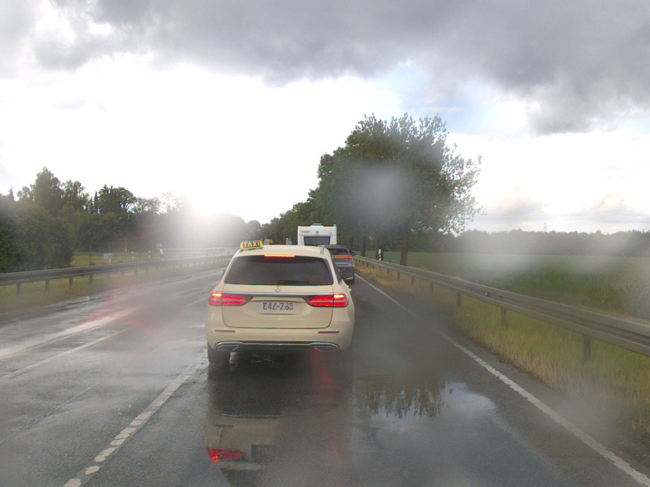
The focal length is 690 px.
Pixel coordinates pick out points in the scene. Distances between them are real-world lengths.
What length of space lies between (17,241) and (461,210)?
1172 inches

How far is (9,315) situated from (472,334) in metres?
11.2

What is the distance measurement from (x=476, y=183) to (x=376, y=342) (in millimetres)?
45809

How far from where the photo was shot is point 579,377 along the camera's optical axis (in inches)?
302

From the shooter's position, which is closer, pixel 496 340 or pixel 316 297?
pixel 316 297

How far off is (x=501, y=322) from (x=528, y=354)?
3.39 m

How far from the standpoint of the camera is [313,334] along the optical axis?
7.75 metres

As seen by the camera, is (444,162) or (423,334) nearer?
(423,334)

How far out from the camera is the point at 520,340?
10.2m

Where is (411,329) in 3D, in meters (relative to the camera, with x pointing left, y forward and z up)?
(-1.58, 12.52, -1.50)

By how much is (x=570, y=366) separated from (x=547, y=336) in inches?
125

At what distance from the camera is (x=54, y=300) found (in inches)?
751

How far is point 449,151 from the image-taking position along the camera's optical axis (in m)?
49.9

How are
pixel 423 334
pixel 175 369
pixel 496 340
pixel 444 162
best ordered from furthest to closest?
pixel 444 162 > pixel 423 334 > pixel 496 340 > pixel 175 369

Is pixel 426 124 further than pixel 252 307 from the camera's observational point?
Yes

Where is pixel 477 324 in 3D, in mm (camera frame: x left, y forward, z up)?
(-2825, 12754, -1430)

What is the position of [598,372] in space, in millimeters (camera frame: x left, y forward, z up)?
(-3120, 7805, -1401)

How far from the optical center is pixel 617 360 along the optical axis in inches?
341

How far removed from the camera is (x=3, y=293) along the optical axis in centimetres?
2037

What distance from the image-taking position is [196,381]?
763 cm

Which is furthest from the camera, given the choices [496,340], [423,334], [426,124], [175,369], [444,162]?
[426,124]

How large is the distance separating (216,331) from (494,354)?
13.6 ft

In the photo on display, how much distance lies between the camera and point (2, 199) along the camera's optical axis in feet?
159
